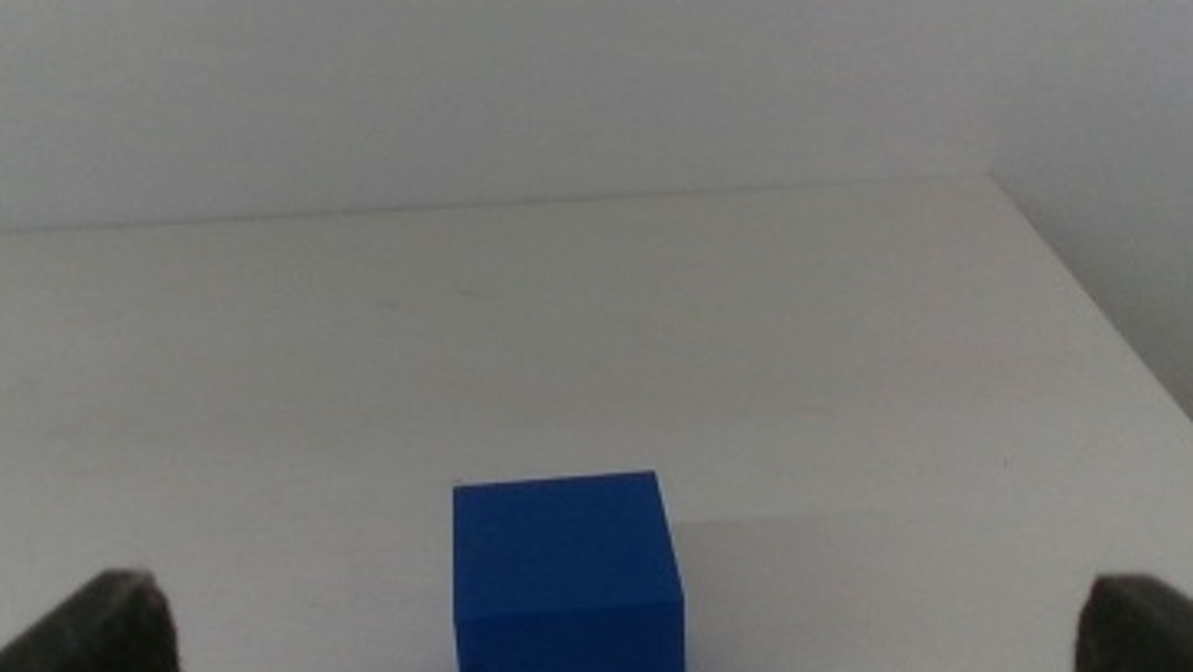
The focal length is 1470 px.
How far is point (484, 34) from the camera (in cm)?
62.9
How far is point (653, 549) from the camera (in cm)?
32.9
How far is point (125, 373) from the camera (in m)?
0.535
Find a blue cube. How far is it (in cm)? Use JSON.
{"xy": [568, 624], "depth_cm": 31.3}
